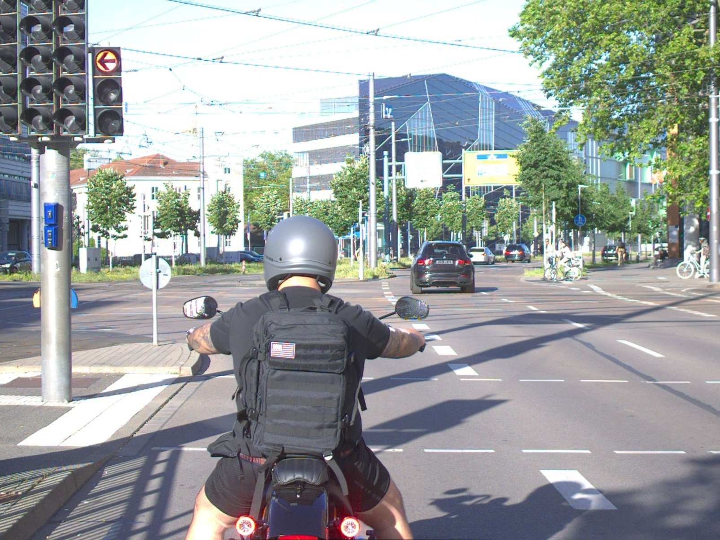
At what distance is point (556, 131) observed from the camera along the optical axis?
74944 millimetres

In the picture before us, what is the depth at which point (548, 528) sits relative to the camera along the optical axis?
834 cm

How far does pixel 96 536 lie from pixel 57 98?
6585 millimetres

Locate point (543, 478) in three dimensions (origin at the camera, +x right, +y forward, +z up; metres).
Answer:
(1.20, 10.06, -1.35)

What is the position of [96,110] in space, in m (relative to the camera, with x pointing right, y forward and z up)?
(-2.33, 13.65, 1.41)

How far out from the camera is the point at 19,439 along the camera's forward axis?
11496mm

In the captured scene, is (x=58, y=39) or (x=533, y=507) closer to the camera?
(x=533, y=507)

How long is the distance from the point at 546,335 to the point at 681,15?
40.5 meters

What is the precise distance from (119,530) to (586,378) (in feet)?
33.5

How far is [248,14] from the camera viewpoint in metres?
27.4

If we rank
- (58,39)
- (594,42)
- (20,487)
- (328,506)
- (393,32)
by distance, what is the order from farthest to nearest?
(594,42)
(393,32)
(58,39)
(20,487)
(328,506)

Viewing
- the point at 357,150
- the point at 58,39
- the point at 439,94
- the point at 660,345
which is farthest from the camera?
the point at 357,150

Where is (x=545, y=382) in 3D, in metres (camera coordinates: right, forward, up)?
(2.07, 17.16, -1.24)

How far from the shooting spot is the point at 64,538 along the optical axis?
7956 millimetres

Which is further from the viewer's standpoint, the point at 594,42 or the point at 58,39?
the point at 594,42

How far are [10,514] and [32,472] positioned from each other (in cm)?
161

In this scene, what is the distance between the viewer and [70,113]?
1375 centimetres

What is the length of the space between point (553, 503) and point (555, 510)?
21cm

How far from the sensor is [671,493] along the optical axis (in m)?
9.64

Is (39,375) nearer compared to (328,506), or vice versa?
(328,506)

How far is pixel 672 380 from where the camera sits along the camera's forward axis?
1756 centimetres

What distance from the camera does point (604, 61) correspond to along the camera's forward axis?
64652mm

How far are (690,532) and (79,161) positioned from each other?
760 centimetres
